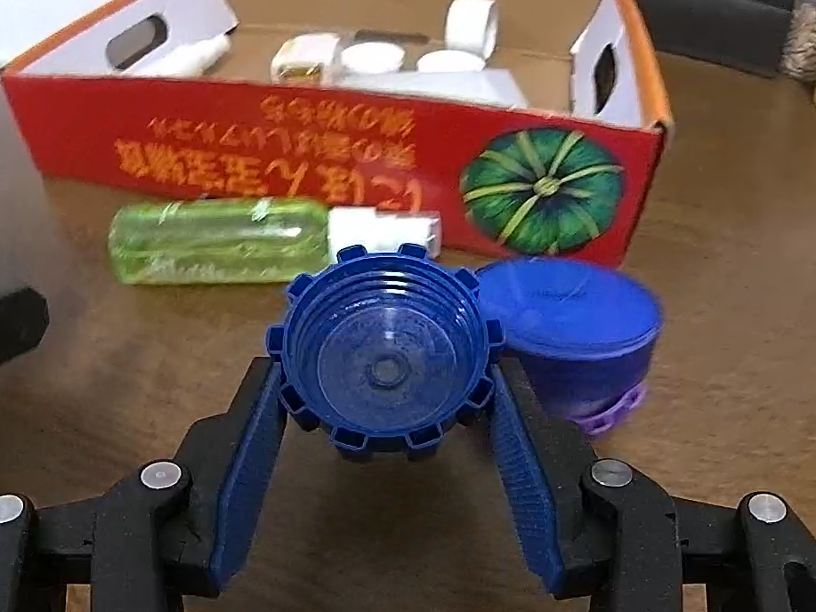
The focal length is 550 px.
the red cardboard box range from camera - 0.185 meters
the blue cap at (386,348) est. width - 0.051 meters
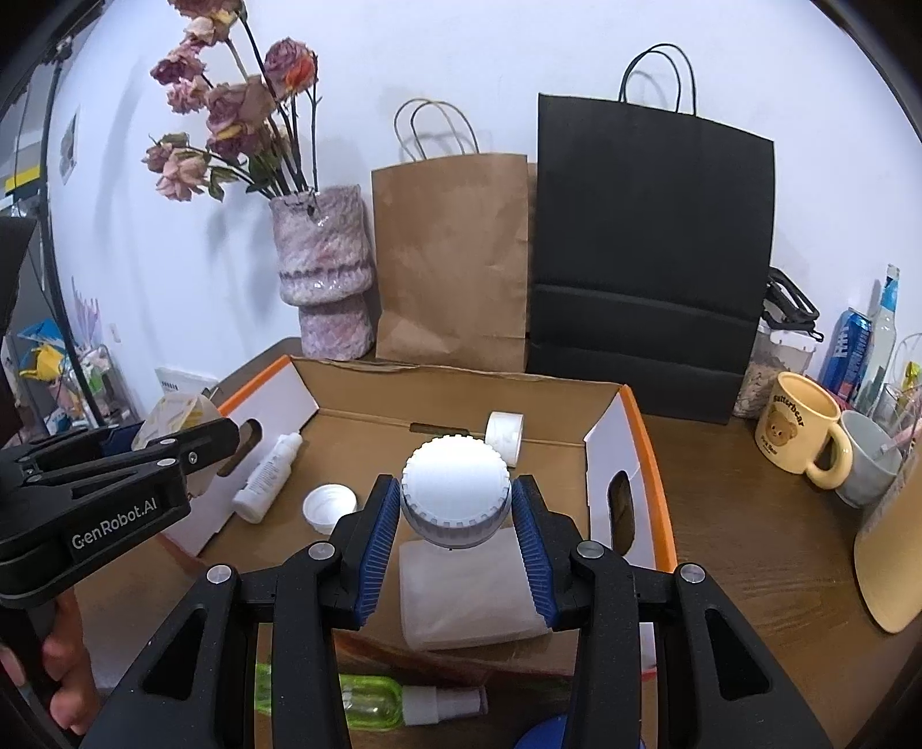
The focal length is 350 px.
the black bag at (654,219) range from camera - 0.264 meters
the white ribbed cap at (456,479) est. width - 0.035 meters
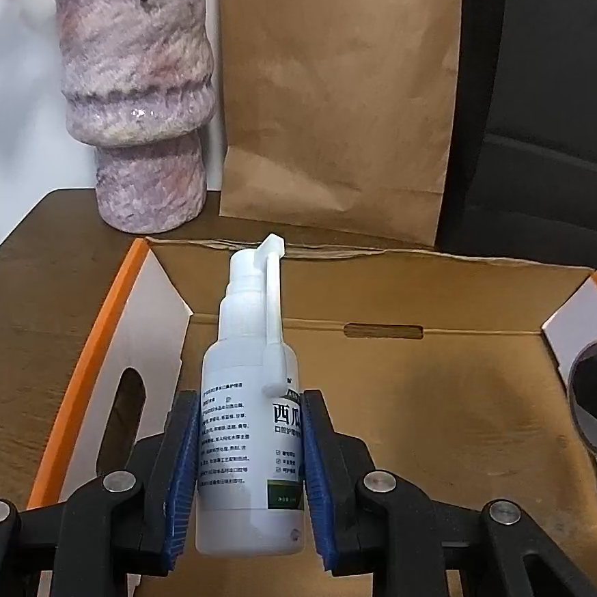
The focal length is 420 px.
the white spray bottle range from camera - 0.091 meters
